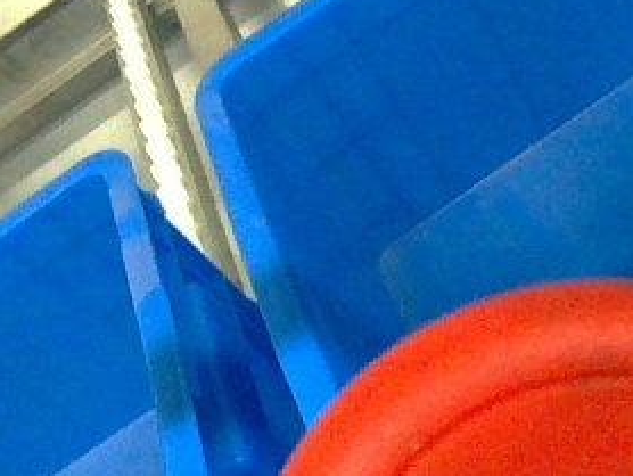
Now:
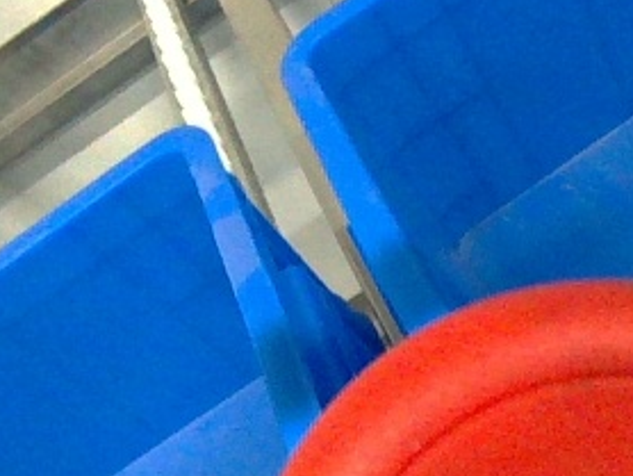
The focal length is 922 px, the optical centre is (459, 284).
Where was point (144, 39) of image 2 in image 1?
[111, 52]
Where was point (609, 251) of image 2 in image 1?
[514, 266]
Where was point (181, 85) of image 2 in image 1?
[141, 97]
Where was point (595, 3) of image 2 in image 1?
[499, 33]
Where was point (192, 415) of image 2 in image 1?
[129, 418]
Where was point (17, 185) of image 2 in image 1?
out of view
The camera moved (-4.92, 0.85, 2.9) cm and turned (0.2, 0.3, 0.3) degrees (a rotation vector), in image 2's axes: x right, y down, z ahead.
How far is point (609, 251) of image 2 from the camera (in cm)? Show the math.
Match in image 1: (514, 266)
Lens distortion: small
Corrected for the turn = (514, 266) rotated by (-0.2, -0.3, -0.3) degrees = (509, 269)
Disparity in x = 509 - 609 = -100 px
Pixels from centre = 509 - 459 = 50 px
Depth = (focal length * move right - pixels from centre * move ahead) / disparity = (922 * (-4.92) - 50 * 2.9) / (-100) = (-4536.24 - 145) / (-100) = -4681.24 / (-100) = 46.8 cm
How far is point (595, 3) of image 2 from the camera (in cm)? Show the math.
Match in image 1: (499, 33)
Lens distortion: small
Corrected for the turn = (499, 33) rotated by (-0.2, -0.3, -0.3) degrees = (493, 36)
Disparity in x = 493 - 595 = -102 px
Pixels from centre = 493 - 459 = 34 px
Depth = (focal length * move right - pixels from centre * move ahead) / disparity = (922 * (-4.92) - 34 * 2.9) / (-102) = (-4536.24 - 98.6) / (-102) = -4634.84 / (-102) = 45.4 cm
